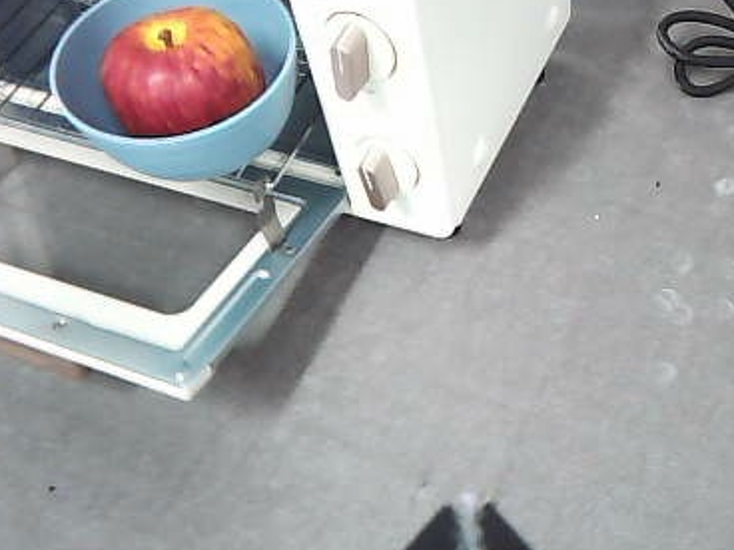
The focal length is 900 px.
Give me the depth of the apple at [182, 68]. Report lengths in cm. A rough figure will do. 42cm
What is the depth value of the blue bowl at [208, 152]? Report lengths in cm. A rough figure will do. 41cm
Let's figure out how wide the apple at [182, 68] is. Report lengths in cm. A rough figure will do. 7cm
